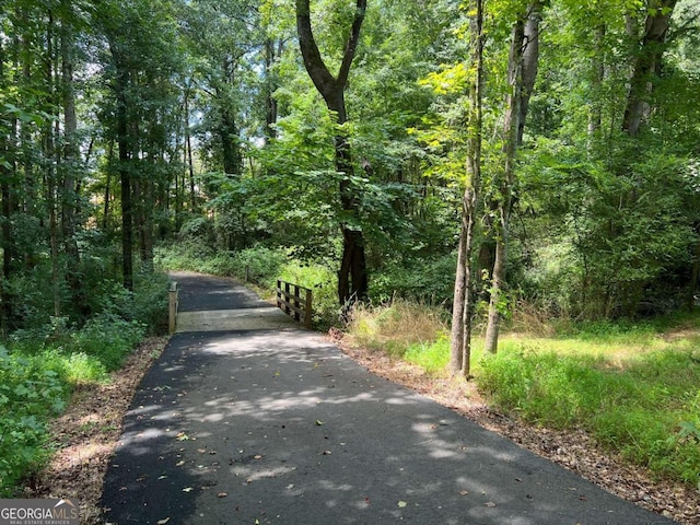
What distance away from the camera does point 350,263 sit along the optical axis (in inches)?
451

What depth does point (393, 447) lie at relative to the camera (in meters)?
4.38

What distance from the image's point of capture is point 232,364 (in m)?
7.73

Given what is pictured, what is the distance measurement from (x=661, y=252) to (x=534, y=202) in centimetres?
258

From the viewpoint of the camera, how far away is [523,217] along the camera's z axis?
1287cm

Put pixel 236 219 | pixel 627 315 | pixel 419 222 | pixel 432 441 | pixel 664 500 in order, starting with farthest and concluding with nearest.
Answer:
1. pixel 236 219
2. pixel 419 222
3. pixel 627 315
4. pixel 432 441
5. pixel 664 500

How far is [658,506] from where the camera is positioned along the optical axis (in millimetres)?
3369

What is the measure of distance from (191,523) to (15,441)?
4.67ft

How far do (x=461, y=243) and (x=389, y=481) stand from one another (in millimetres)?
3450

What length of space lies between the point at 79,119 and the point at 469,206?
1819 centimetres

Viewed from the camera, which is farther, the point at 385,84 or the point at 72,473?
the point at 385,84

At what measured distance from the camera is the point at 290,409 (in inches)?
216

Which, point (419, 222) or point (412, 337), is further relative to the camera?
point (419, 222)

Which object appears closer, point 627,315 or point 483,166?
point 483,166

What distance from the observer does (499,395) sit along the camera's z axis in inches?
216

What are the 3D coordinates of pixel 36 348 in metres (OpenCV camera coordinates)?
(-5.36, 1.47, 7.90)

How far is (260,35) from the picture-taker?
24312mm

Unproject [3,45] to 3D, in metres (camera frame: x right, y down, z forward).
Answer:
(-6.11, -3.83, 8.15)

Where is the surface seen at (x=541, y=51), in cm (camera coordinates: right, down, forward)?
(494, -542, 1188)

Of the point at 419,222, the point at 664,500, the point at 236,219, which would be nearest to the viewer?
the point at 664,500

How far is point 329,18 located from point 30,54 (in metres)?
7.27

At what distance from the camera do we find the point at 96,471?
13.0ft

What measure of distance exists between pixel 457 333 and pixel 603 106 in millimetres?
8573
